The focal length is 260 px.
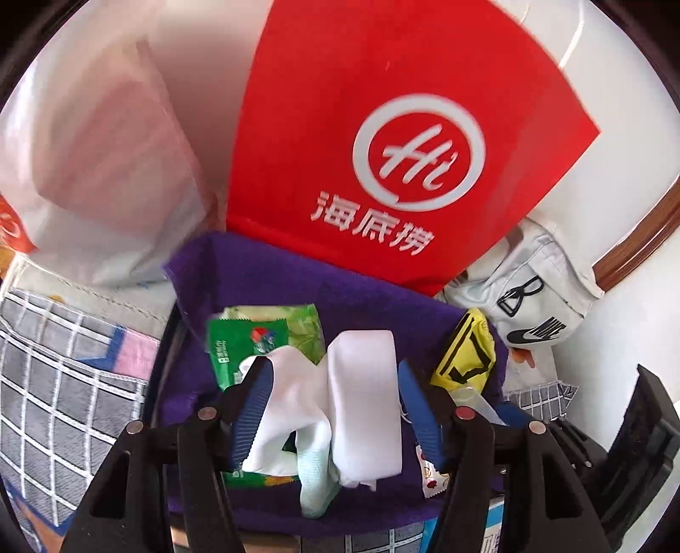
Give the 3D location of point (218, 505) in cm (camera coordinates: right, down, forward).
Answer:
(-2.6, 4.7, 4.0)

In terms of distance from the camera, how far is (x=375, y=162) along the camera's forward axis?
145mm

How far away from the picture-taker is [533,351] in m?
0.368

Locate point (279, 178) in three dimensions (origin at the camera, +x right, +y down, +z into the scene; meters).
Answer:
(-0.038, -0.079, 0.161)

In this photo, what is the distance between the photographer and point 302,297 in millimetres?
222

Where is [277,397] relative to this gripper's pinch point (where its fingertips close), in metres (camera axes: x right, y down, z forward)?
(-0.031, 0.021, 0.002)

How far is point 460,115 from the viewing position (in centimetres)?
11.0

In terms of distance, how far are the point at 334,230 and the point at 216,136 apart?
6.22 inches

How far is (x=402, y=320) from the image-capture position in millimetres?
254

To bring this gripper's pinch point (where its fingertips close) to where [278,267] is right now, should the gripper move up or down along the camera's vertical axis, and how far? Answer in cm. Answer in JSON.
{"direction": "up", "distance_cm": 5.8}

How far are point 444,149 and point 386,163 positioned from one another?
0.124 feet

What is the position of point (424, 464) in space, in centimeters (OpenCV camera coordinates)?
(8.3, 15.8, 19.9)

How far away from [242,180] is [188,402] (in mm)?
157

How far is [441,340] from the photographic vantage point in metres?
0.265

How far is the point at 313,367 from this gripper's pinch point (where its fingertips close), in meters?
0.031

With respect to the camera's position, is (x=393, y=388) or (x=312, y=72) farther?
(x=393, y=388)

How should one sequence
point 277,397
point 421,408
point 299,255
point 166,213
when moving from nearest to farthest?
point 421,408 < point 277,397 < point 166,213 < point 299,255

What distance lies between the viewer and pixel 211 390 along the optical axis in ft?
0.530

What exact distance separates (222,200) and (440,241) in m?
0.193

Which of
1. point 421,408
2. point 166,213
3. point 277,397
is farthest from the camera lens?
point 166,213

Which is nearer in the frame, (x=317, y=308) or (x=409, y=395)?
(x=409, y=395)

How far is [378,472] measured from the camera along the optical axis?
0.129 m

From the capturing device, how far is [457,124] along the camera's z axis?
0.115 meters

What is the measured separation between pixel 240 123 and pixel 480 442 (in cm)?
19.1

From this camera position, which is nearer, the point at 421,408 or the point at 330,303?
the point at 421,408

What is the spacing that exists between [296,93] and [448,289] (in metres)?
0.288

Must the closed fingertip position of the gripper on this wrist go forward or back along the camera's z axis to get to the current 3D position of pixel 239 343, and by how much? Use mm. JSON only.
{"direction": "forward", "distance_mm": 28}
